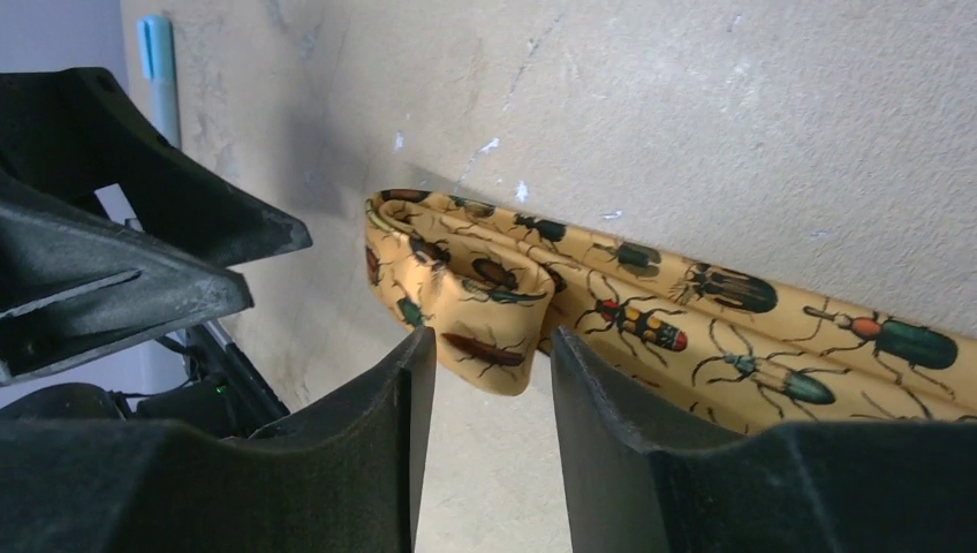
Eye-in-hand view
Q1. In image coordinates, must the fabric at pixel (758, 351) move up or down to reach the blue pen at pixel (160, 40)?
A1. up

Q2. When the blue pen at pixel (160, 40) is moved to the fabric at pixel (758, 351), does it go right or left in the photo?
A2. right

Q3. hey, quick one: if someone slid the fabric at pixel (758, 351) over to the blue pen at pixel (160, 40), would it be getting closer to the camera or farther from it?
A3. farther

